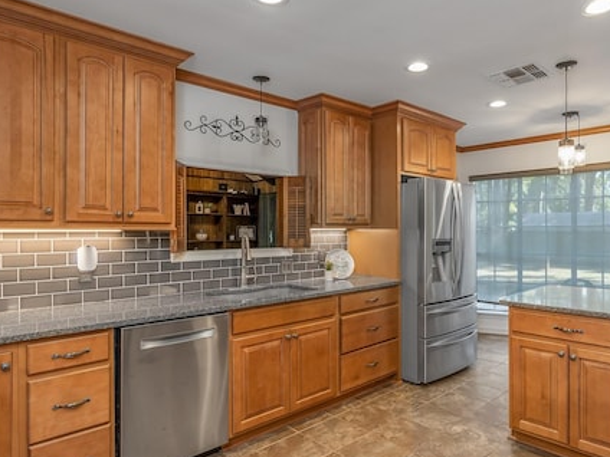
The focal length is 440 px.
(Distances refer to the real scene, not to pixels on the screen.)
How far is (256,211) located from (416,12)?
1866 mm

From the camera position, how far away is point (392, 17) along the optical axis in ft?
7.77

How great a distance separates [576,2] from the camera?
84.4 inches

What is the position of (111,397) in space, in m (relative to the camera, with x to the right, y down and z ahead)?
(-0.97, 0.85, 2.27)

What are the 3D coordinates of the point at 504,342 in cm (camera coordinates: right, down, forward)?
(238, 136, 515)

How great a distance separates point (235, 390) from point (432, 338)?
75.0 inches

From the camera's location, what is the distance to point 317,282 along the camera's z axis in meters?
3.93

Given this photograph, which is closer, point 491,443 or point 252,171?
point 491,443

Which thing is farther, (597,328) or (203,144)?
(203,144)

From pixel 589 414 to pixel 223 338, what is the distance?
2133mm

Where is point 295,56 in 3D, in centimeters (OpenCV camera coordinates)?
(-6, -113, 292)

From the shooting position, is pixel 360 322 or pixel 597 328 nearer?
pixel 597 328

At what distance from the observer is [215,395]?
2.65 m

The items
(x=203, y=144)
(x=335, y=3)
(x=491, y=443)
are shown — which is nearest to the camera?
(x=335, y=3)

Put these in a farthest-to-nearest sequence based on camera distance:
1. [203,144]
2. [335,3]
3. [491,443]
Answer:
1. [203,144]
2. [491,443]
3. [335,3]

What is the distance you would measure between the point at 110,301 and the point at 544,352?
2.69 meters

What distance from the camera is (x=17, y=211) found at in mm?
2305

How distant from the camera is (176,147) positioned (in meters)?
3.17

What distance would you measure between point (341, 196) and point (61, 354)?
8.10 feet

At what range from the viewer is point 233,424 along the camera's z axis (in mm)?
2748

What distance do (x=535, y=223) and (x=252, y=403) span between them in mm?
4129

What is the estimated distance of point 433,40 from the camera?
2.64m

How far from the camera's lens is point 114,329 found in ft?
7.54
